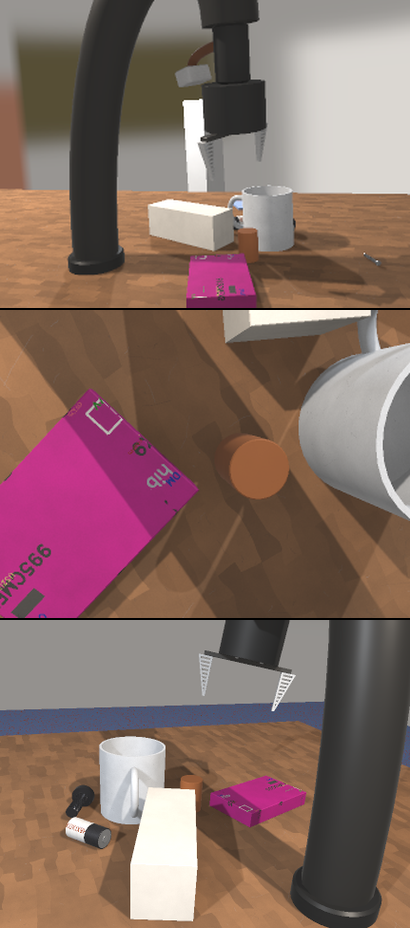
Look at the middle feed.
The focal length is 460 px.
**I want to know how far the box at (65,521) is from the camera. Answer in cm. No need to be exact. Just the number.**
26

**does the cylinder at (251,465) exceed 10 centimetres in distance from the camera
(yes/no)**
Yes.

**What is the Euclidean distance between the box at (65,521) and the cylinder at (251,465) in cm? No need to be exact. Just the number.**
11

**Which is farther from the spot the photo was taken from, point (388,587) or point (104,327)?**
point (388,587)

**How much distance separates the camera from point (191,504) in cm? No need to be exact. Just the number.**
29

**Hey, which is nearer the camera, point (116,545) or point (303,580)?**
point (116,545)

